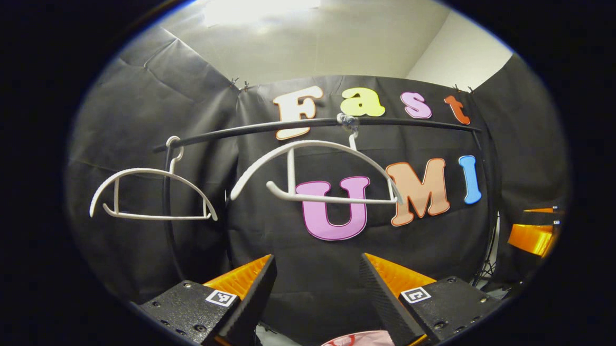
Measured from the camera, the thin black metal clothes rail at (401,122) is 30.5 cm away.
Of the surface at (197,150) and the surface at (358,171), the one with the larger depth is the surface at (358,171).
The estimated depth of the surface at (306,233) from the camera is 63.0 cm.
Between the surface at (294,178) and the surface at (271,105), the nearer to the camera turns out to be the surface at (294,178).
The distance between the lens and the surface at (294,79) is 85.3 cm.
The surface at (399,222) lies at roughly 59.4 cm from the camera.
